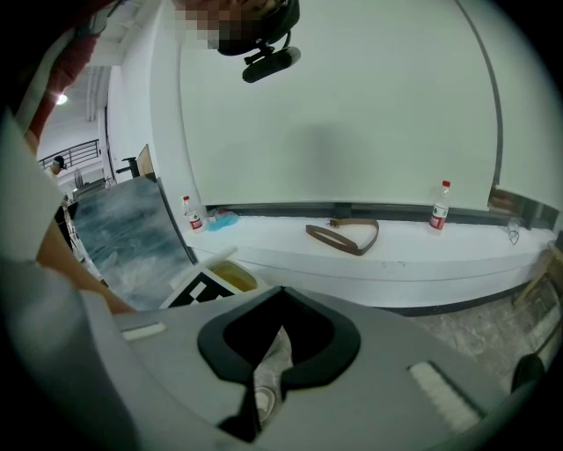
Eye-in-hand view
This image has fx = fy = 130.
Guess how far point (281,228) is from the lens. Answer in centimeters. Number only.
64.2
Given point (186,246) and point (172,166), return the one closer to the camera.
point (172,166)
How much is the distance from point (186,246) to point (361,109) (centimeters)? Number only.
115.5
Depth estimate for point (205,112), please. Answer in centimeters. Number only.
52.8
